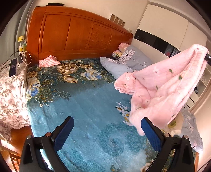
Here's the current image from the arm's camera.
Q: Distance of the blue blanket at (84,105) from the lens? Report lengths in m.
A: 0.446 m
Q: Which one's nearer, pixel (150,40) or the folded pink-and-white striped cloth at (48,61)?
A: the folded pink-and-white striped cloth at (48,61)
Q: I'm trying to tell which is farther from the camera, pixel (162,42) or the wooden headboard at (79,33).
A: pixel (162,42)
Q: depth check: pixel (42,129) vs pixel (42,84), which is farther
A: pixel (42,84)
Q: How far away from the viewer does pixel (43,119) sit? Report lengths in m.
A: 0.286 m
